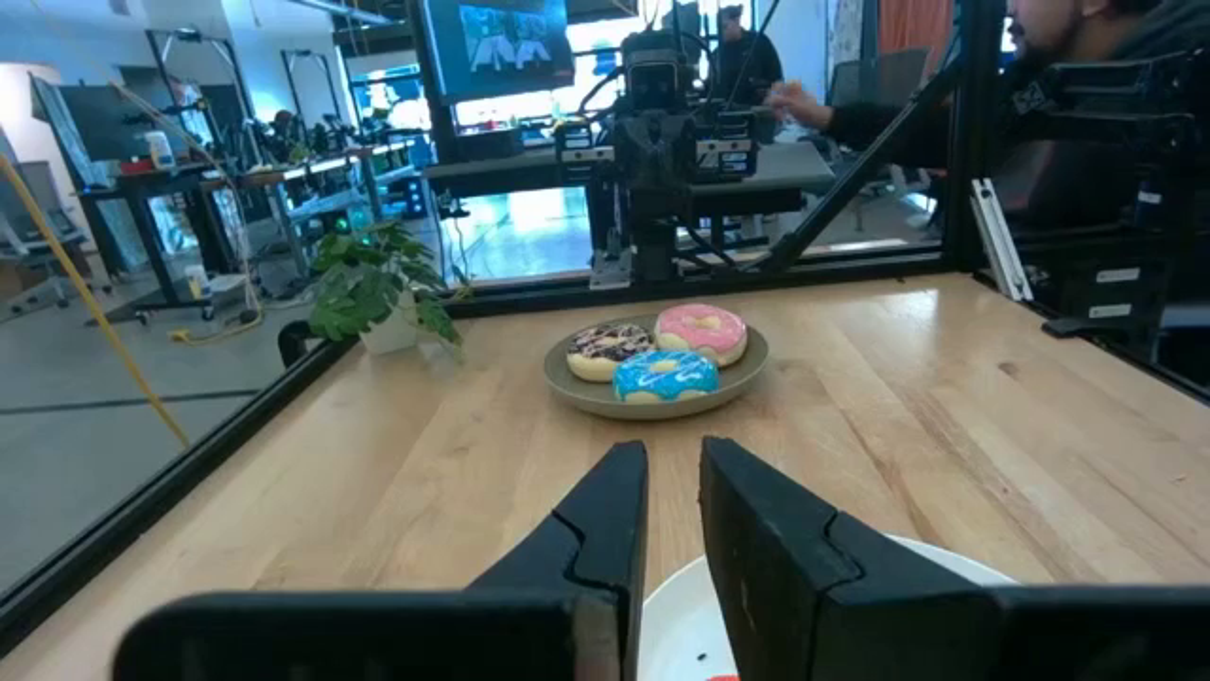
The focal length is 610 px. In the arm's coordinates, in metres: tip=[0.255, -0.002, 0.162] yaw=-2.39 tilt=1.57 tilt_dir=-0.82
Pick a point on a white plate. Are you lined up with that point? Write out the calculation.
White plate: pixel (683, 634)
Where the gripper would land if it went straight down: below the image
Error right in the image ≈ 0.005 m
Error up in the image ≈ 0.114 m
Image right, in the arm's axes = (cos(yaw), sin(yaw)) = (cos(-2.39), sin(-2.39)) = (-0.731, -0.683)
Image up, in the arm's axes = (-sin(yaw), cos(yaw)) = (0.683, -0.731)
Move = error right × image right + error up × image up = 0.005 × (-0.731, -0.683) + 0.114 × (0.683, -0.731) = (0.074, -0.087) m
New position = tip + move = (0.255, -0.002) + (0.074, -0.087) = (0.329, -0.089) m
Distance to move = √(0.074² + (-0.087)²) = 0.114 m
Lined up (within 0.02 m)? 0.114 ≥ 0.02, so no
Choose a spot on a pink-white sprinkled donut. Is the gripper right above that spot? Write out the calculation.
Pink-white sprinkled donut: pixel (704, 330)
Where the gripper would land if it went straight down: below the image
Error right in the image ≈ 0.056 m
Error up in the image ≈ 0.387 m
Image right, in the arm's axes = (cos(yaw), sin(yaw)) = (cos(-2.39), sin(-2.39)) = (-0.731, -0.683)
Image up, in the arm's axes = (-sin(yaw), cos(yaw)) = (0.683, -0.731)
Move = error right × image right + error up × image up = 0.056 × (-0.731, -0.683) + 0.387 × (0.683, -0.731) = (0.223, -0.321) m
New position = tip + move = (0.255, -0.002) + (0.223, -0.321) = (0.478, -0.323) m
Distance to move = √(0.223² + (-0.321)²) = 0.391 m
Lined up (within 0.02 m)? 0.391 ≥ 0.02, so no
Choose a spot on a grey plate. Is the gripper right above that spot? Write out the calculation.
Grey plate: pixel (590, 396)
Where the gripper would land if it went straight down: below the image
Error right in the image ≈ -0.042 m
Error up in the image ≈ 0.351 m
Image right, in the arm's axes = (cos(yaw), sin(yaw)) = (cos(-2.39), sin(-2.39)) = (-0.731, -0.683)
Image up, in the arm's axes = (-sin(yaw), cos(yaw)) = (0.683, -0.731)
Move = error right × image right + error up × image up = -0.042 × (-0.731, -0.683) + 0.351 × (0.683, -0.731) = (0.270, -0.228) m
New position = tip + move = (0.255, -0.002) + (0.270, -0.228) = (0.525, -0.230) m
Distance to move = √(0.270² + (-0.228)²) = 0.353 m
Lined up (within 0.02 m)? 0.353 ≥ 0.02, so no
